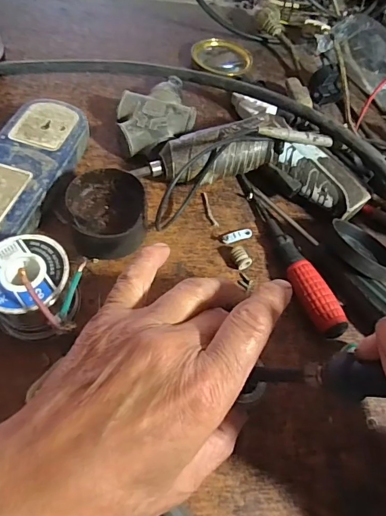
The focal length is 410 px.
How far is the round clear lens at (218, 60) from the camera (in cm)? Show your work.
Opposite edges: (190, 49), (251, 66)
Physical span across the view ≈ 7.0 cm
Span in pixels = √((251 − 190)² + (66 − 49)²) = 63 px
Distance = focal length × physical span ÷ span in pixels = 410 × 7.0 ÷ 63 = 45.6 cm
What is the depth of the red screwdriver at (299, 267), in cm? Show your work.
Opposite edges: (239, 176), (343, 334)
Physical span across the view ≈ 14.7 cm
Span in pixels = √((343 − 239)² + (334 − 176)²) = 189 px
Distance = focal length × physical span ÷ span in pixels = 410 × 14.7 ÷ 189 = 31.9 cm
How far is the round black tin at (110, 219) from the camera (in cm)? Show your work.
Opposite edges: (109, 168), (108, 260)
Physical span across the view ≈ 7.0 cm
Span in pixels = √((109 − 108)² + (260 − 168)²) = 92 px
Distance = focal length × physical span ÷ span in pixels = 410 × 7.0 ÷ 92 = 31.2 cm
